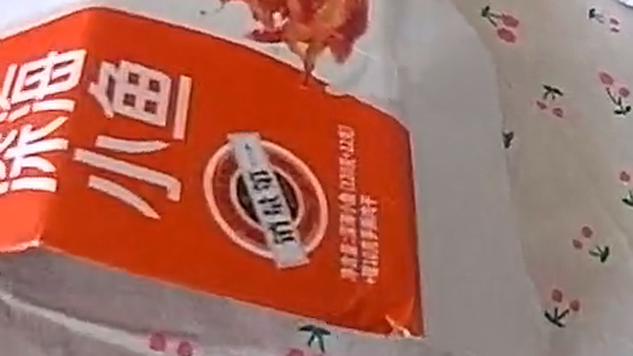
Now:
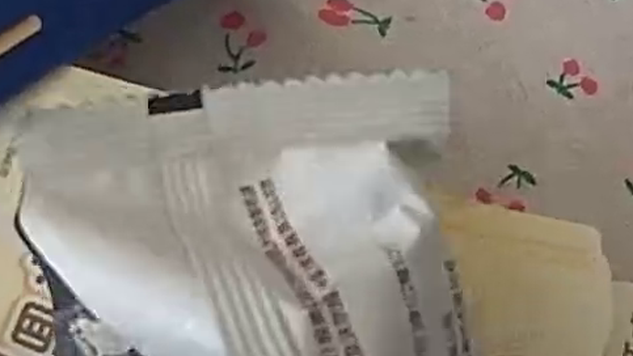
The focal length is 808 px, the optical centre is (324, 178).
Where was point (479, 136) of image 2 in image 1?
out of view
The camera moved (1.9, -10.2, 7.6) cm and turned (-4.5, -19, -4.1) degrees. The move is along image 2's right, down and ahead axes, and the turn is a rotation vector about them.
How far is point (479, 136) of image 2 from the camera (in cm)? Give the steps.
Match in image 1: out of view, so can't triangulate
Depth by eye: about 17.7 cm
